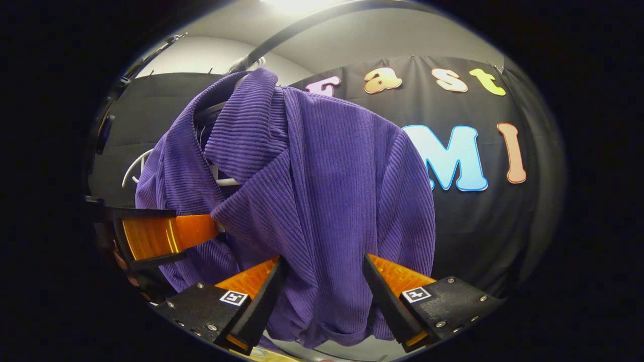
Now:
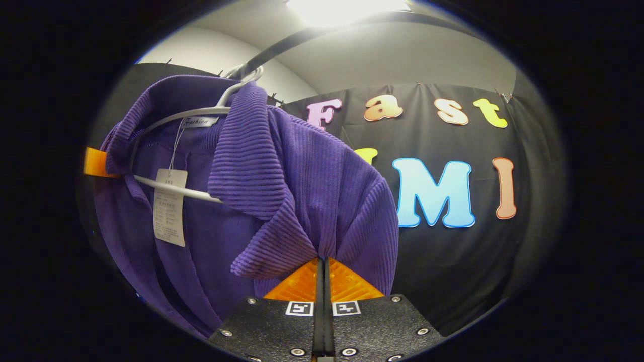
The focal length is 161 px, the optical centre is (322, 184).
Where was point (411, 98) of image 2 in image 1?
[408, 70]
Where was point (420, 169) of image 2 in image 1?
[428, 134]
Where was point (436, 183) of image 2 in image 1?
[446, 147]
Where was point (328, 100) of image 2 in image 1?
[326, 78]
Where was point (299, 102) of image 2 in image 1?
[297, 84]
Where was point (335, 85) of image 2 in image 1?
[330, 64]
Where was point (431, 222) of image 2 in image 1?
[446, 186]
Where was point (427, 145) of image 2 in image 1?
[432, 112]
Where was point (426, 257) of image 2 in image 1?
[445, 221]
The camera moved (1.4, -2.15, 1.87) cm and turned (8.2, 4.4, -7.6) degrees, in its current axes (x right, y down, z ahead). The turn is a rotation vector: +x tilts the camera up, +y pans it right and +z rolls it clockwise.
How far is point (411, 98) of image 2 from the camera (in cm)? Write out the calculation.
Same point in image 1: (408, 70)
Lens distortion: too large to triangulate
Depth by eye: about 74.2 cm
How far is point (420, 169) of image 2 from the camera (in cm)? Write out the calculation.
Same point in image 1: (428, 134)
Lens distortion: too large to triangulate
Depth by eye: about 58.9 cm
